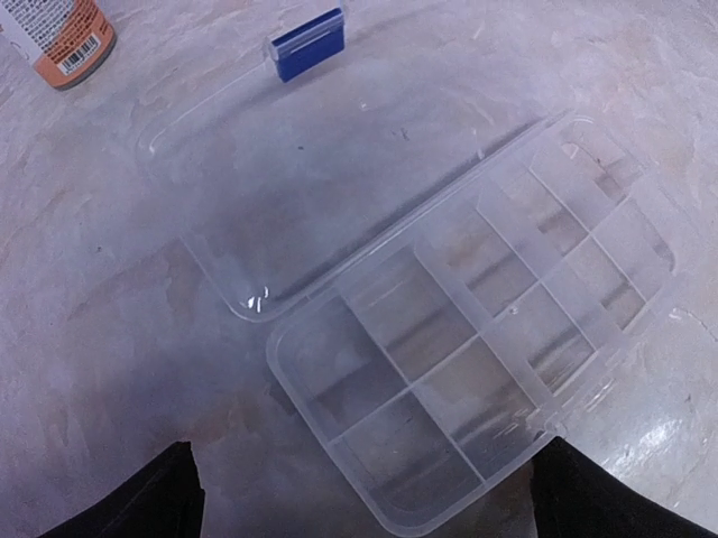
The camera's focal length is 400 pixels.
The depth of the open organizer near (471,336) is four inches.
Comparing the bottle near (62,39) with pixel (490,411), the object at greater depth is the bottle near (62,39).
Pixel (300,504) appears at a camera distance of four inches.
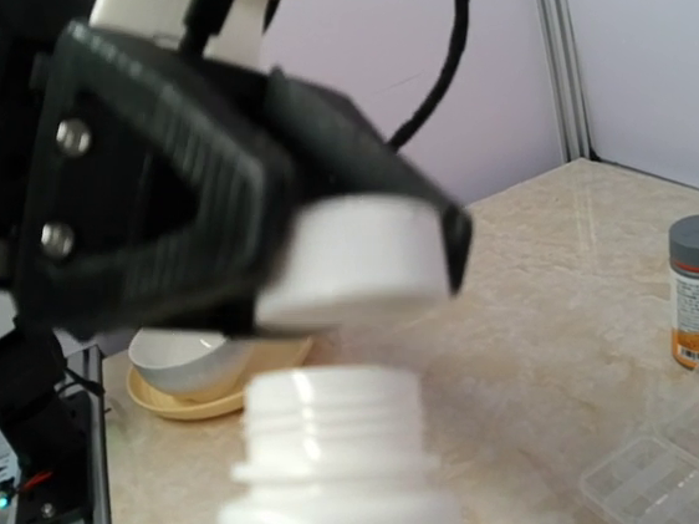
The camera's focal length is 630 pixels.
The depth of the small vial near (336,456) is three inches.
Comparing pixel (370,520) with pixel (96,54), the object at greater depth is pixel (96,54).
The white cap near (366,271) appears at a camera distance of three inches.
